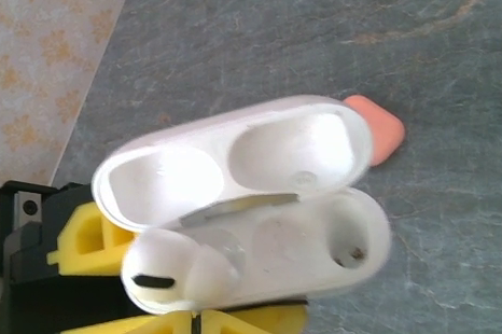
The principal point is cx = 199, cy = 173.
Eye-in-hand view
Estimate where the lid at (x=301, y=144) is relative to the camera in 3D, returning x, y, z in mm with axes x right, y down, z forward.
=> (22, -6, 92)
